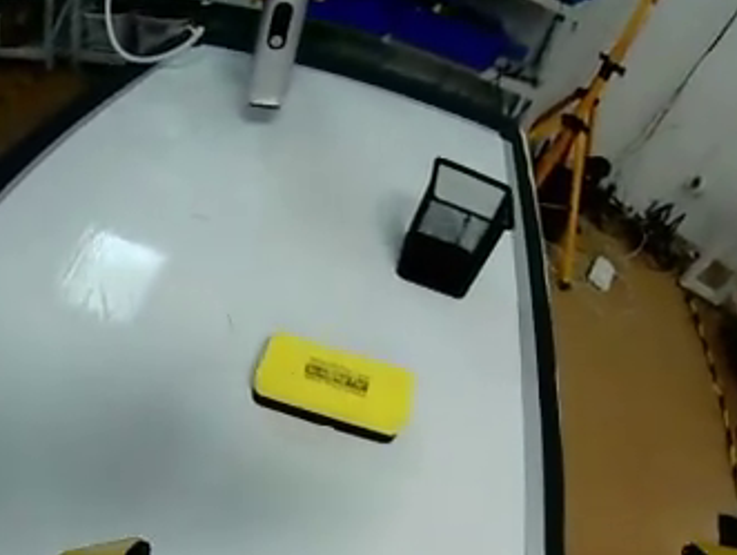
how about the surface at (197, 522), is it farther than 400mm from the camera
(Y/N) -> N
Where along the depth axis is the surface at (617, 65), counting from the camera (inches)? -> 60.1in
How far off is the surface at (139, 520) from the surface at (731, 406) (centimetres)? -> 238.9cm
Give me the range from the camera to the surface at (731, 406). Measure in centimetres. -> 167.6cm
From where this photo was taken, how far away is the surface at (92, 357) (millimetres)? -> 307mm
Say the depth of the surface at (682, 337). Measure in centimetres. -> 189.4cm
